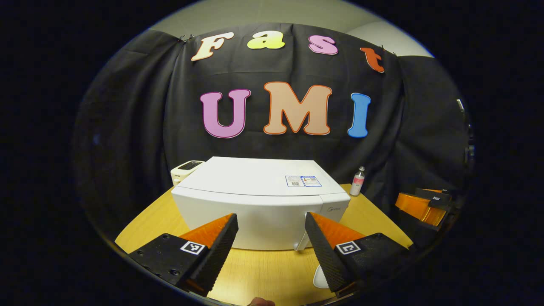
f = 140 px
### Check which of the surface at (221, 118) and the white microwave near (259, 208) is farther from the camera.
the surface at (221, 118)

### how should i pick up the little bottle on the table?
grip it gently around the body and keep it upright

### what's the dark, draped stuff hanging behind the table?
a black cloth backdrop

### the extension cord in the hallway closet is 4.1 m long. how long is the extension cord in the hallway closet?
it's 4.1 m long.

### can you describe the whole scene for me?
a fisheye view shows a boxy white appliance on a wooden table, with a small bottle beside it and black and orange gripper fingers in front. behind it, colorful letters spelling "fast umi" hang on a black curtain.

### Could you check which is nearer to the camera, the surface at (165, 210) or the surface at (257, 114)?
the surface at (165, 210)

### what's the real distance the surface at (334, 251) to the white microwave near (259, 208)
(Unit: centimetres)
18.4 cm

